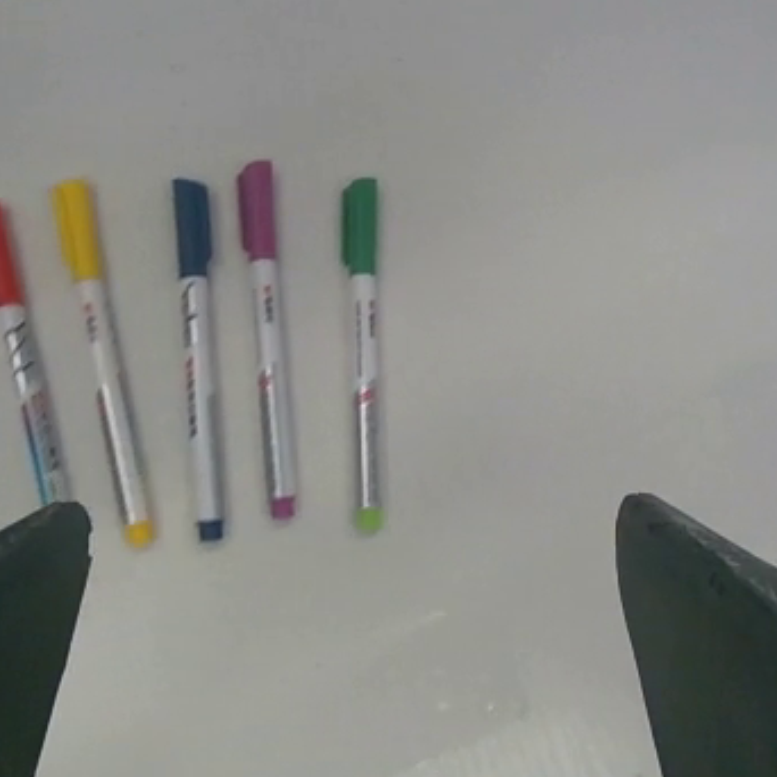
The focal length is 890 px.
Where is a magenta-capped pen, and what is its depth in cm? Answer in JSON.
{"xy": [255, 185], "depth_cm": 35.1}
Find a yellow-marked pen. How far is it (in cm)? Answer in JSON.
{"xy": [73, 203], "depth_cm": 33.3}
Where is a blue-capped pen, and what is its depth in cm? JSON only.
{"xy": [189, 196], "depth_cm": 34.3}
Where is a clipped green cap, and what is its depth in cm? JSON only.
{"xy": [360, 196], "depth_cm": 36.1}
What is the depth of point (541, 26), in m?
0.408
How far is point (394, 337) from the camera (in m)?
0.360
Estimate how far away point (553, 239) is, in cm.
38.6
